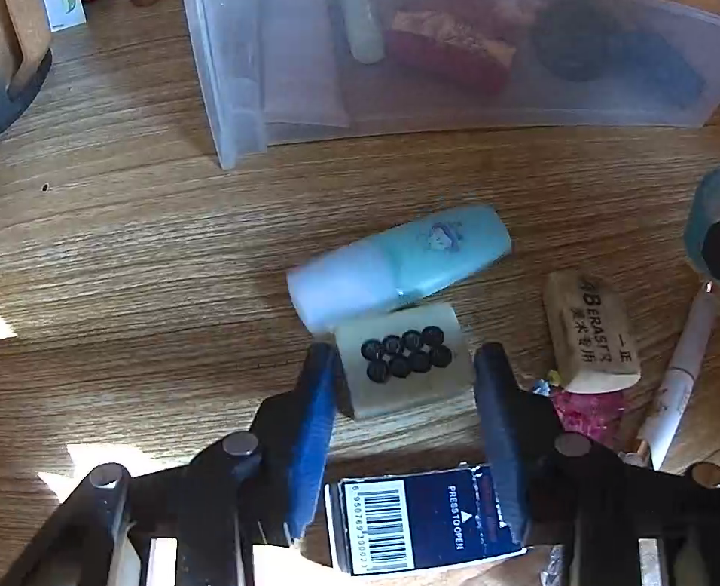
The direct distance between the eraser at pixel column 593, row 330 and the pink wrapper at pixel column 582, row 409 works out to 1.0 inches.
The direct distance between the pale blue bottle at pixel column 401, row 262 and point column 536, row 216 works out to 2.5 inches.
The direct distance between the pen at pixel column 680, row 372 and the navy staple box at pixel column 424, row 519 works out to 3.8 inches.
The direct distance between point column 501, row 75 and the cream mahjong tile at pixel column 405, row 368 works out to 4.4 inches.
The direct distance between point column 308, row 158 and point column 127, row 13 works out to 6.9 inches.
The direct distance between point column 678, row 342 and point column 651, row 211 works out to 2.5 inches.
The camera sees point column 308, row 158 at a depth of 6.7 inches.
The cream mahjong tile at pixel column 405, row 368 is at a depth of 4.8 inches.
